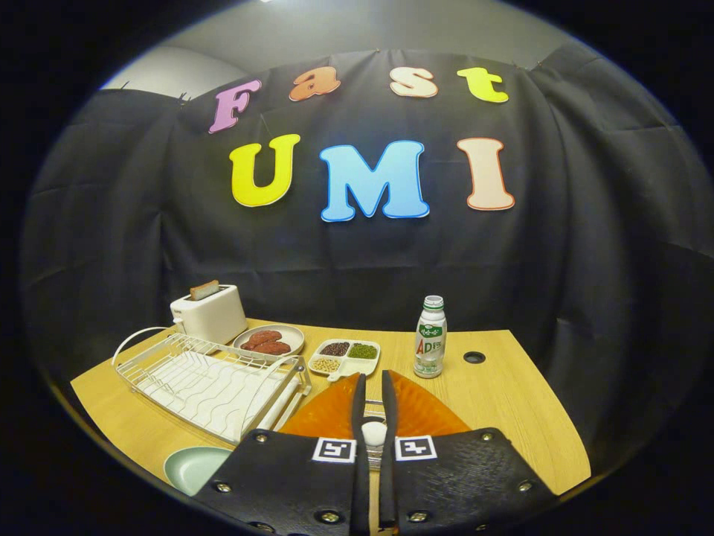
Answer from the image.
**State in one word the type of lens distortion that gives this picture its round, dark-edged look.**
fisheye

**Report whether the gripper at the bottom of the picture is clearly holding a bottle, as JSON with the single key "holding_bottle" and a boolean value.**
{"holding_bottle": false}

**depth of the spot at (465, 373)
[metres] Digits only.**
0.454

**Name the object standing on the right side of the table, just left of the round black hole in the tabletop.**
a white and green bottle

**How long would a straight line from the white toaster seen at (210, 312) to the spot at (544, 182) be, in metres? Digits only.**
1.128

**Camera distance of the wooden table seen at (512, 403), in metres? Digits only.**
0.321

